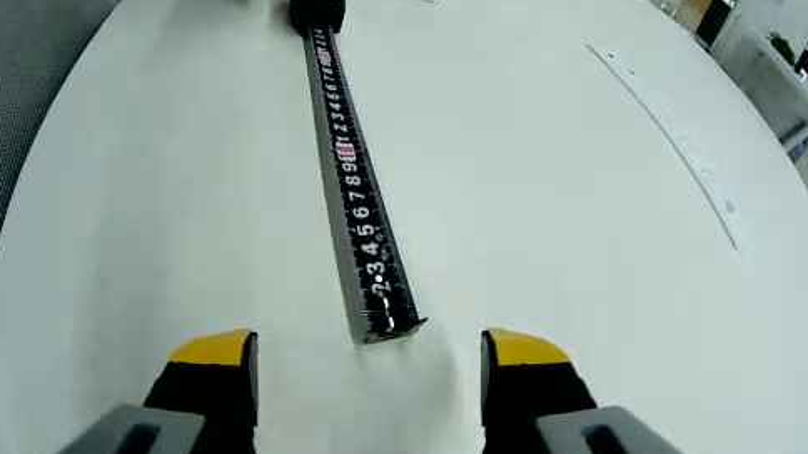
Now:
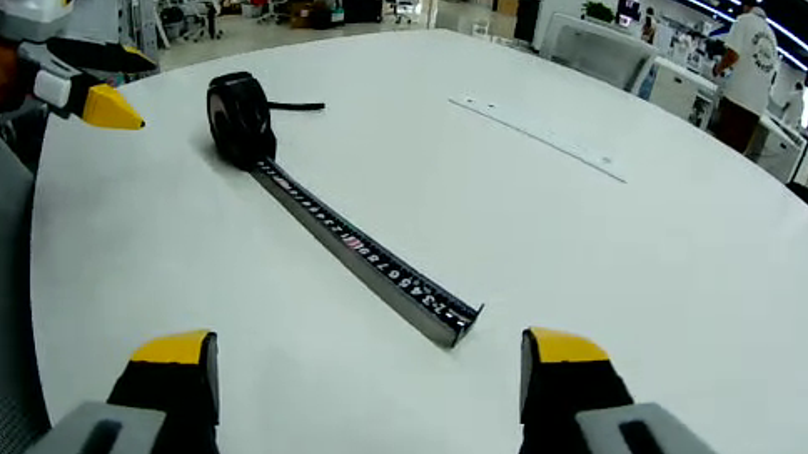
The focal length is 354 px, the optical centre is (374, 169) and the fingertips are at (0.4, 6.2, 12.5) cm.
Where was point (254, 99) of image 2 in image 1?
out of view
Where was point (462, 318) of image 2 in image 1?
[396, 316]
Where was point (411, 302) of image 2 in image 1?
[351, 261]
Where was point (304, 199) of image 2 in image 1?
[333, 82]
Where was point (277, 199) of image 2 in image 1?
[309, 74]
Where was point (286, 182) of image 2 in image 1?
[328, 58]
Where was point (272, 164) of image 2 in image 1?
[330, 35]
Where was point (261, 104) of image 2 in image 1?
out of view
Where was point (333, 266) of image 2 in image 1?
[310, 170]
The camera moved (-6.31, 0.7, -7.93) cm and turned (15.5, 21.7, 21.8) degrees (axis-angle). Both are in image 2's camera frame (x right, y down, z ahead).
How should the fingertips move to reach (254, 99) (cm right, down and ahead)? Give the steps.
Match in image 1: out of view, so can't triangulate
Depth ≈ 32.0 cm
Right of the camera ≈ -11.4 cm
Down from the camera ≈ -6.7 cm
From the fingertips = (right, down, depth) - fingertips = (-11.4, -6.7, 32.0) - (0.4, 6.2, 12.5) = (-11.8, -12.9, 19.5) cm
Between the fingers? no
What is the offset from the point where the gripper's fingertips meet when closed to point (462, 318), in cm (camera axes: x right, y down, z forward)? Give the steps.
Match in image 1: (396, 316)
Lens distortion: small
Corrected for the turn = (396, 316) rotated by (-15.5, -21.7, -21.8) degrees = (339, 453)
Shift in y = 453 - 318 = 135 px
Pixels from centre = 453 - 169 = 284 px
Depth = (focal length × move down - pixels from centre × move ahead) / shift = (354 × 0.7 - 284 × (-7.93)) / 135 = (247.8 - (-2252.12)) / 135 = 2499.92 / 135 = 18.5 cm
Right of the camera ≈ 5.0 cm
Down from the camera ≈ 8.6 cm
From the fingertips = (right, down, depth) - fingertips = (5.0, 8.6, 18.5) - (0.4, 6.2, 12.5) = (4.6, 2.4, 6.0) cm
Between the fingers? no
